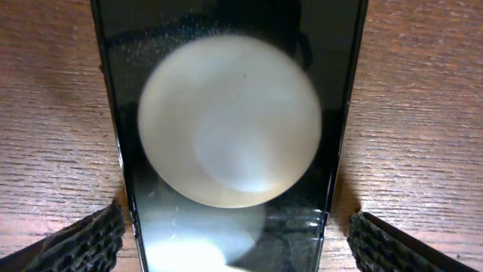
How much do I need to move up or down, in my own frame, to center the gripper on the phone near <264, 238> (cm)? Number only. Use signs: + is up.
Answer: -0.8
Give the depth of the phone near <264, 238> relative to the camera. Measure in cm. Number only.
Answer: 9.9
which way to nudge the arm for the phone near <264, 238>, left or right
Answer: right
